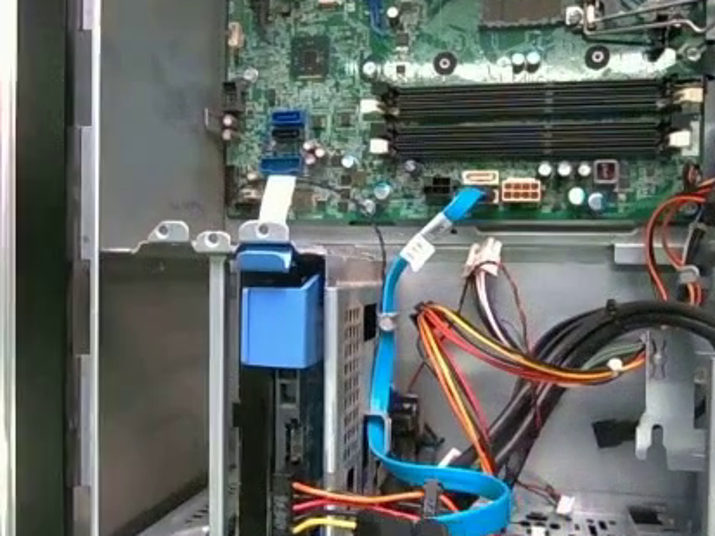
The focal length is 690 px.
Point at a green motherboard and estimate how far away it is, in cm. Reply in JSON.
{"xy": [397, 80], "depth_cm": 35.4}
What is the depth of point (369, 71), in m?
0.355
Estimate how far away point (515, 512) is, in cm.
34.8
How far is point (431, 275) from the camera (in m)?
0.362
